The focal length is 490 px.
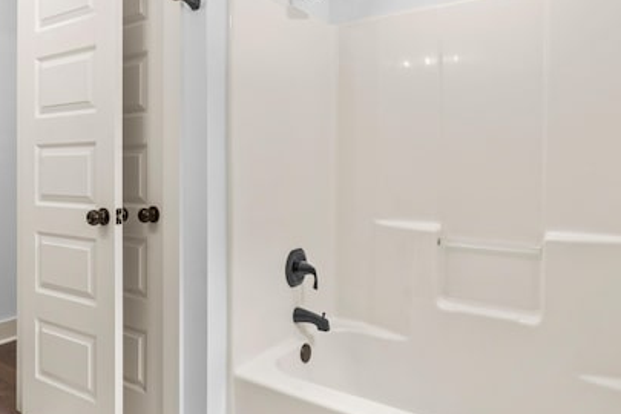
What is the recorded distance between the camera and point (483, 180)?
210 centimetres

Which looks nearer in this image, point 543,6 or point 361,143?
point 543,6

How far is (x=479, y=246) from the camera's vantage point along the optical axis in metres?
2.13

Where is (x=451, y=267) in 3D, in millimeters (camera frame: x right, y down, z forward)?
(599, 254, 2193)

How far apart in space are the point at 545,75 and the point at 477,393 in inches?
50.7

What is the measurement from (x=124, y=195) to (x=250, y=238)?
59cm

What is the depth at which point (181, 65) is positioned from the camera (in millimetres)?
1770

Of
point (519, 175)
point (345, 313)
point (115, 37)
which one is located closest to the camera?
point (115, 37)

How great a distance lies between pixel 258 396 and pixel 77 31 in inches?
60.9

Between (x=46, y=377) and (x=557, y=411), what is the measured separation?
2.04 metres

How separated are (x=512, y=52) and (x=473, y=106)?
0.25 m

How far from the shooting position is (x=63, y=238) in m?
1.94

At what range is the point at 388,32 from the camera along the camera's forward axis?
7.36 ft

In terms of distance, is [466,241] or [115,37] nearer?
[115,37]

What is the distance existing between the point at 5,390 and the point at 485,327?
91.9 inches

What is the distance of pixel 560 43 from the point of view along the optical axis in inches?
75.5

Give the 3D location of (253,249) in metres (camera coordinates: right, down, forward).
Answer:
(-0.23, 0.16, 1.95)

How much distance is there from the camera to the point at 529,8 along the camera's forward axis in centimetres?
196

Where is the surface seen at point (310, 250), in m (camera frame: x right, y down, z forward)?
(-0.01, 0.20, 2.30)

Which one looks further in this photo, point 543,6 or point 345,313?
point 345,313

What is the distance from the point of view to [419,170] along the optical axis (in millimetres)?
2235

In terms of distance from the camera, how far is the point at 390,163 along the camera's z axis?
2297mm

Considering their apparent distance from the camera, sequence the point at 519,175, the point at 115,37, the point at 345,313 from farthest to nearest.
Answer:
the point at 345,313, the point at 519,175, the point at 115,37
